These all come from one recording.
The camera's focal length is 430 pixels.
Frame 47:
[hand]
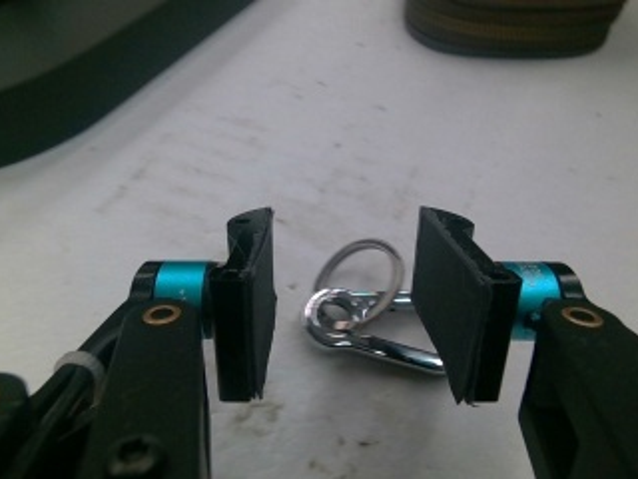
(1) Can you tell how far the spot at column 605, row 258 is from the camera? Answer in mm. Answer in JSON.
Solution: {"value_mm": 147}
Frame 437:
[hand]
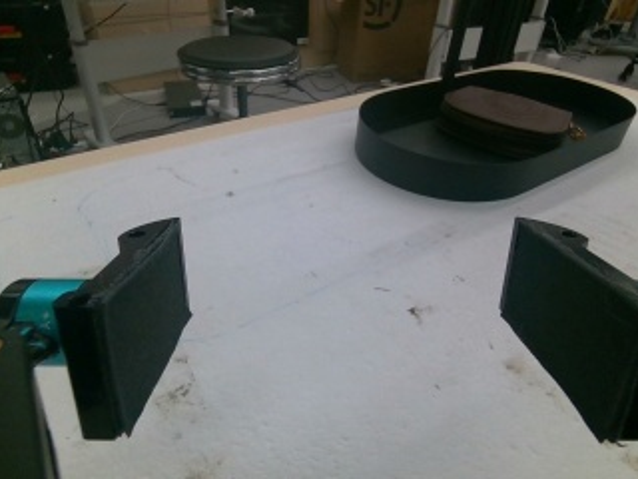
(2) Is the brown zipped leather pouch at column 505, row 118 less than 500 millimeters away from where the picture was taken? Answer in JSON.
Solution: {"value": true}
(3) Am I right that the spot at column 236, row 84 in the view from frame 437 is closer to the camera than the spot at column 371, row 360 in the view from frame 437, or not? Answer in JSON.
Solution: {"value": false}
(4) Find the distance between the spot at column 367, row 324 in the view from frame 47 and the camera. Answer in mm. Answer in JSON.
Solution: {"value_mm": 130}
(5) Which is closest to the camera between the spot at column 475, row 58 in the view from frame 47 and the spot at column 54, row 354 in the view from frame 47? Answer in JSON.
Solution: {"value": "spot at column 54, row 354 in the view from frame 47"}
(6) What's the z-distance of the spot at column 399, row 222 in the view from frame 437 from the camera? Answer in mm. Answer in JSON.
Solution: {"value_mm": 290}
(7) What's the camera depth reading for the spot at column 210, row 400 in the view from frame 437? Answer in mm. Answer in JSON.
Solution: {"value_mm": 178}
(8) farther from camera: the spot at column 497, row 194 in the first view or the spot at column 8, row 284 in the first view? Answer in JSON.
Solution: {"value": "spot at column 497, row 194 in the first view"}
